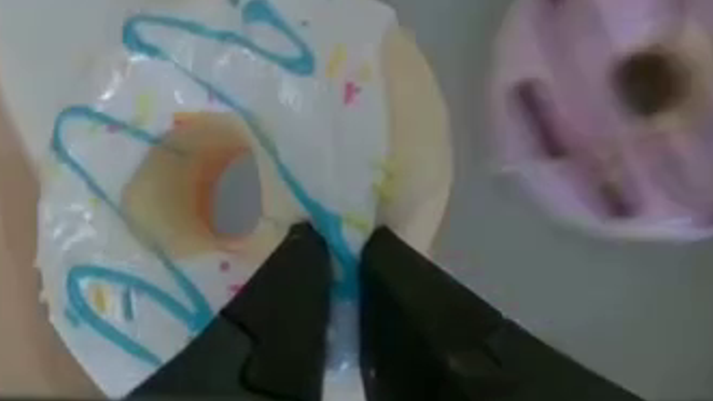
(1) Estimate the distance from the camera to the spot at (434, 289). A rough figure will do.
Solution: 83 mm
(2) How far from the camera would you say the spot at (261, 330) is? A rough figure will do.
Solution: 71 mm
(3) Please tell me the depth of the spot at (339, 223) as seen from the camera. A rough figure will do.
Solution: 100 mm
